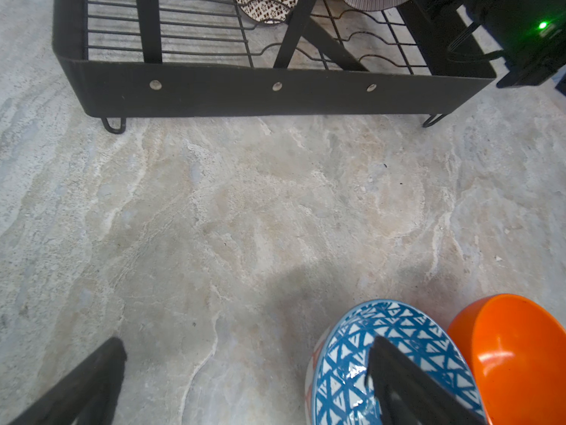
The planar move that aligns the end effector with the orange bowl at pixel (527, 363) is 0.23 metres to the right and 0.11 metres down.
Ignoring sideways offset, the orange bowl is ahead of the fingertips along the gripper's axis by 0.07 metres.
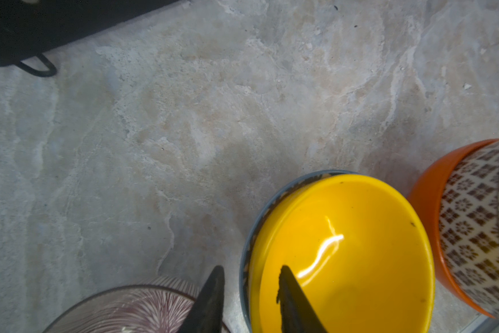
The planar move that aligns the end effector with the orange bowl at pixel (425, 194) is 0.13 metres to the right and 0.01 metres up.
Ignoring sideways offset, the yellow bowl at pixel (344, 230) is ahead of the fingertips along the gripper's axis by 0.04 metres.
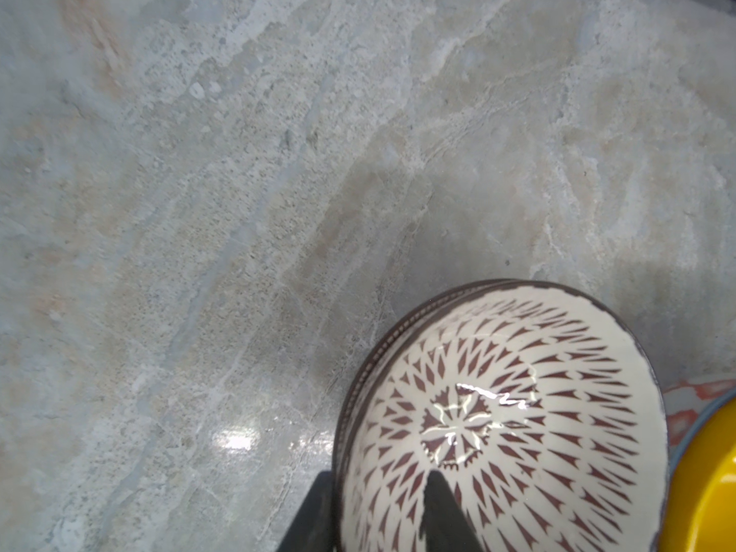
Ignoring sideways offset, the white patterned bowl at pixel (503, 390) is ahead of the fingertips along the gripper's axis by 0.04 metres.
